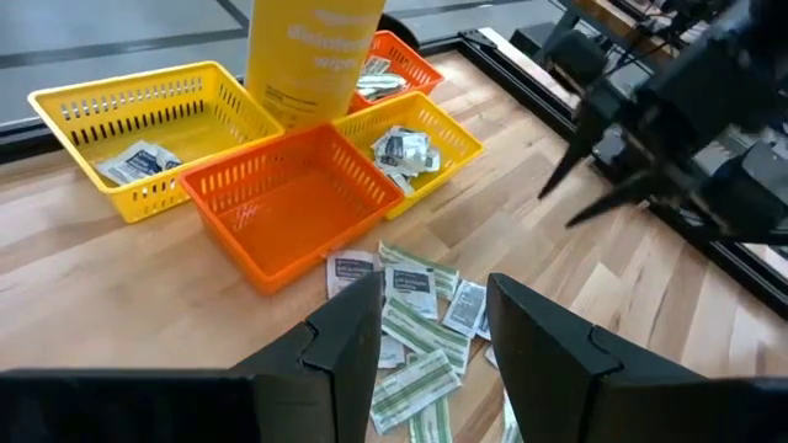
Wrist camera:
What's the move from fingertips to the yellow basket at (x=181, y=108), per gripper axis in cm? 22.1 cm left, 3.0 cm up and 30.4 cm forward.
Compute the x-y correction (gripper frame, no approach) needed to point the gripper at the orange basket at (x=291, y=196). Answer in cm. 11.3 cm left and 5.1 cm down.
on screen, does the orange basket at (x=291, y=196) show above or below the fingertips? Above.
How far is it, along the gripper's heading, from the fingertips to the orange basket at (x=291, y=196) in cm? 27.7 cm.
